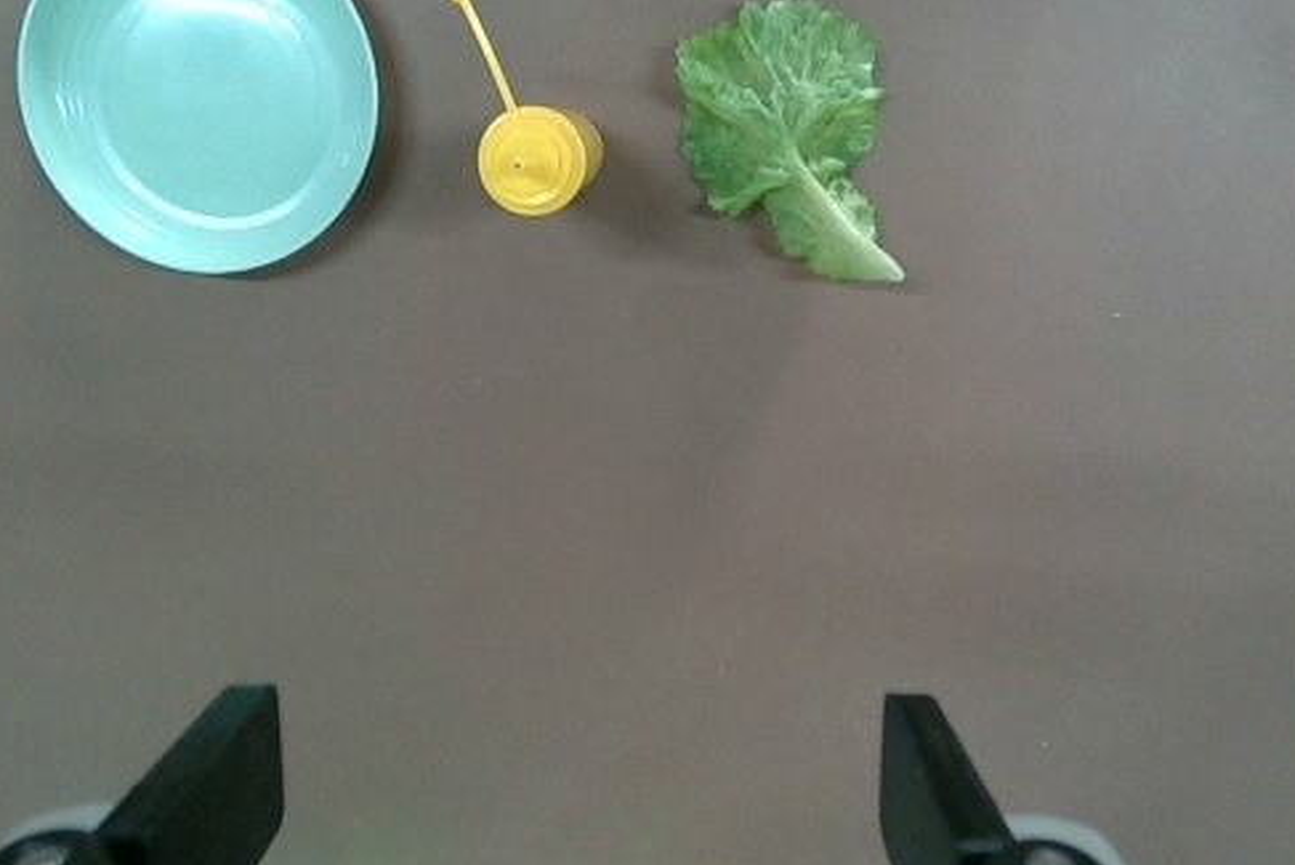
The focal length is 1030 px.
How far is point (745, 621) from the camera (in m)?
0.644
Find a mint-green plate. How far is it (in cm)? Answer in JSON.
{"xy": [200, 86], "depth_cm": 57.6}
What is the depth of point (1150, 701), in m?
0.652
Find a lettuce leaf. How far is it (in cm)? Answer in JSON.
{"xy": [777, 83], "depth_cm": 56.5}
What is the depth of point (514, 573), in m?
0.639
